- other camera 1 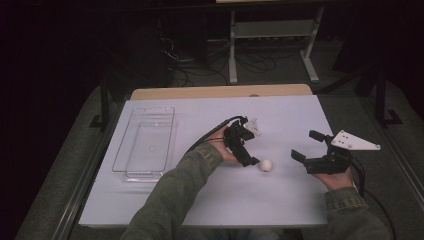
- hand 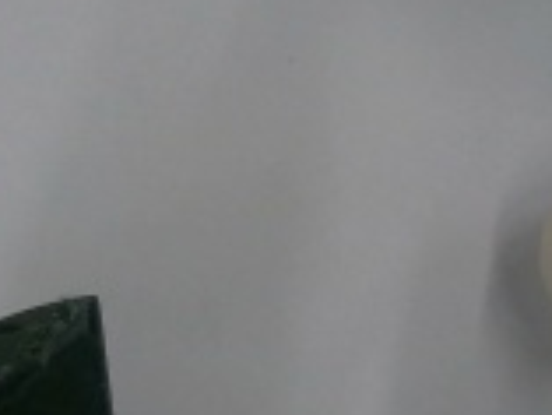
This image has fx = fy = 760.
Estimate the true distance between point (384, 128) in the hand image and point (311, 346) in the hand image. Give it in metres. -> I'd say 0.058 m.
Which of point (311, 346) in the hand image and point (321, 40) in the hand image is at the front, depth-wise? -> Point (311, 346) in the hand image, by the look of it.
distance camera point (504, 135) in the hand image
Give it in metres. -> Looks like 0.183 m.
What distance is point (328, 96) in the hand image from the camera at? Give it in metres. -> Roughly 0.197 m from the viewpoint.
